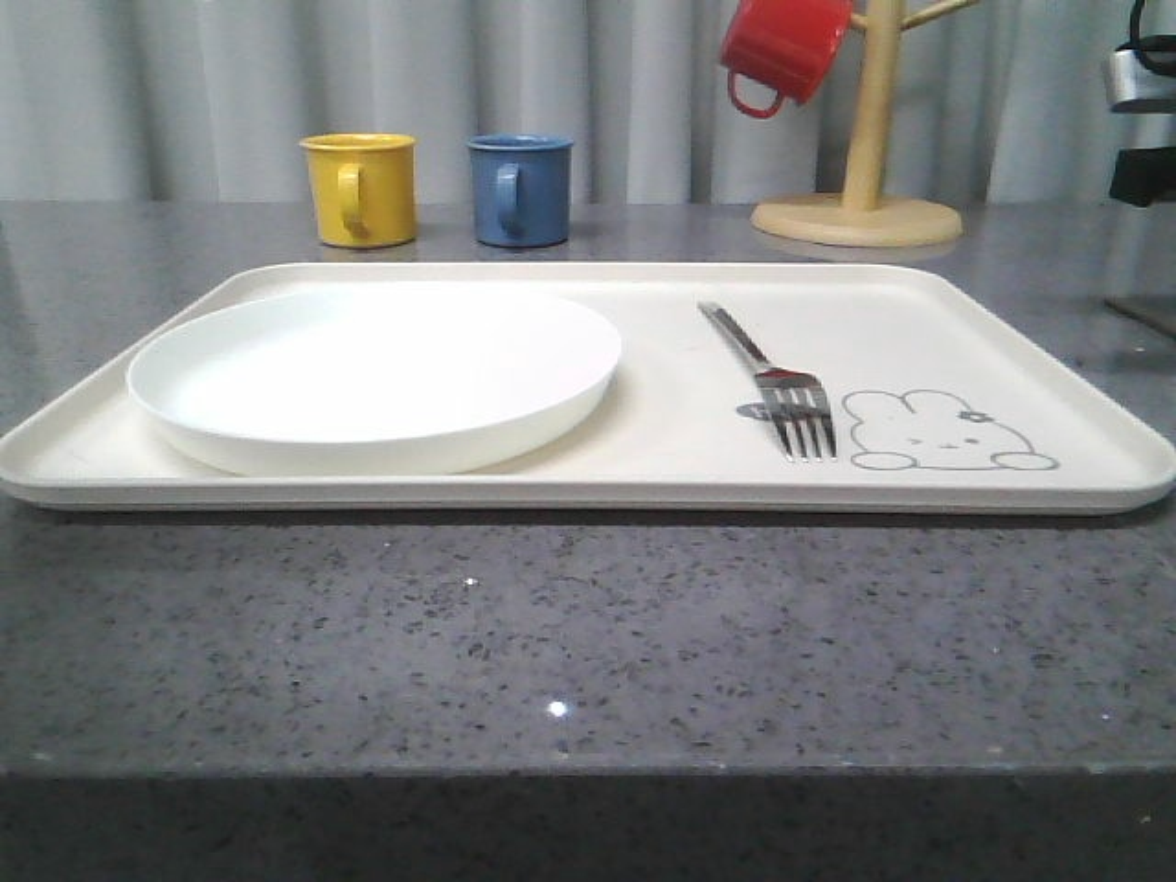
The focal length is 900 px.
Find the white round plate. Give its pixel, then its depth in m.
(214, 383), 0.370 m
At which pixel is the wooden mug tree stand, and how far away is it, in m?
(860, 217), 0.665 m
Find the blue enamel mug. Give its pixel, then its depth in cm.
(520, 184), 59.4 cm
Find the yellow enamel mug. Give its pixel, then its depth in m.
(362, 182), 0.589 m
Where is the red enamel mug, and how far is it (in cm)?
(787, 48), 60.9 cm
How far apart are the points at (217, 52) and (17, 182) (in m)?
0.215
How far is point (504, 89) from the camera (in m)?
0.806
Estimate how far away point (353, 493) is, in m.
0.267
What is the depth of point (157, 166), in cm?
82.1
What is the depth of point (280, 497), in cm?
26.7
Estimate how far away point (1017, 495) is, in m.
0.264
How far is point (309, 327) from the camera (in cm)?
41.8
